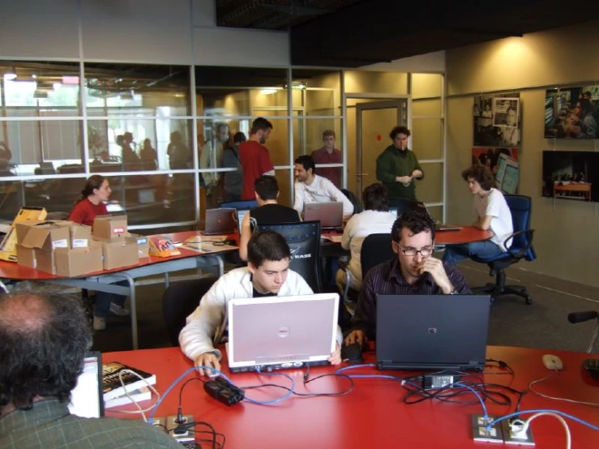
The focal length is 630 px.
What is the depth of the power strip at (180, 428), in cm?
189.5
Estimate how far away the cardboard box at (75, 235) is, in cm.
429.3
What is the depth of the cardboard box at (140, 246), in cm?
471.9
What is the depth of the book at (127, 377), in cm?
218.6
